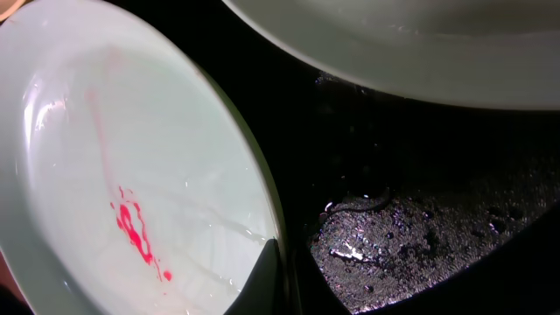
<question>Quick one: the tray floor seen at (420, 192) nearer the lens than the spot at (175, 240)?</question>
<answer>Yes.</answer>
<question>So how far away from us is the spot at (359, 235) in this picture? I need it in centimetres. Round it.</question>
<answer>About 10 cm.</answer>
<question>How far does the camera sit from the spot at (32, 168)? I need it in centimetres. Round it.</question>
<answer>About 16 cm.</answer>
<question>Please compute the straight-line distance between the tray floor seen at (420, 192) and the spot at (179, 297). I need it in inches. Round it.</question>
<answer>About 5 in.</answer>
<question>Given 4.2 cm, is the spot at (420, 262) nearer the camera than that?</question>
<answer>No.</answer>
